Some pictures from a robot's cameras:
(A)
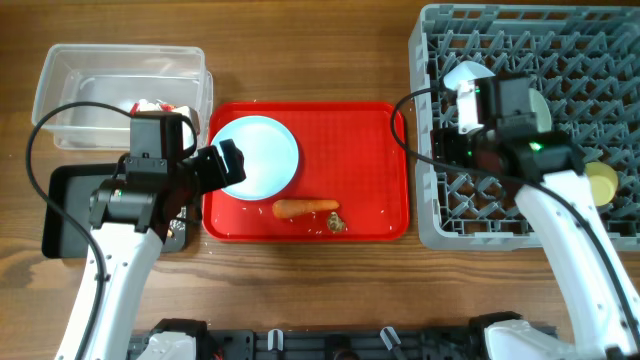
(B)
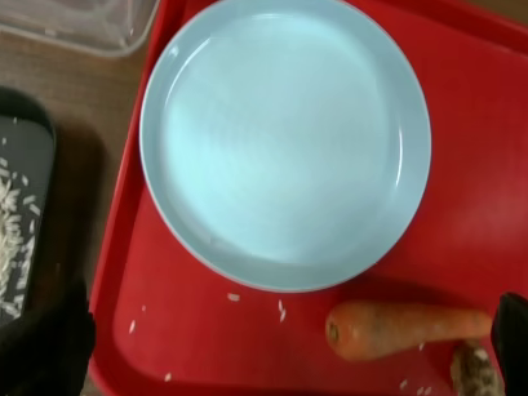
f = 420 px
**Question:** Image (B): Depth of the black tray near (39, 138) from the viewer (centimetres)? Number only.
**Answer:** 23.2

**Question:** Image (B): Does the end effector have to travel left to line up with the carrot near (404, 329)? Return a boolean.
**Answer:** false

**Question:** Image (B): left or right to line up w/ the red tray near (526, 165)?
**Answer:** right

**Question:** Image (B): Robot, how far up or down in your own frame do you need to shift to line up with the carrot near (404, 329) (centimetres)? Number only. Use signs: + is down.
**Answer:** 13.3

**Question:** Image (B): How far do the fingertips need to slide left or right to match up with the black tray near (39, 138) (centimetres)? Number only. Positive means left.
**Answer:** 14.1

